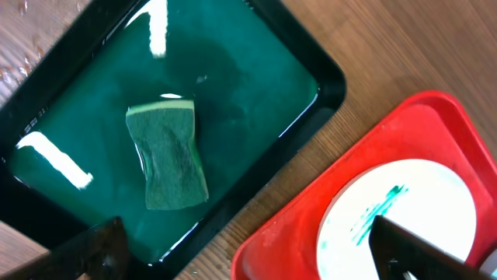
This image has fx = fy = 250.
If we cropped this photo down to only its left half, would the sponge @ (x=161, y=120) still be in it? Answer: Yes.
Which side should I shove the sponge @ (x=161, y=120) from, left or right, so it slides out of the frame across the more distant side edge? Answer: Left.
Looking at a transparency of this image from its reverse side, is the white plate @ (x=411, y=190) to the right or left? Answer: Left.
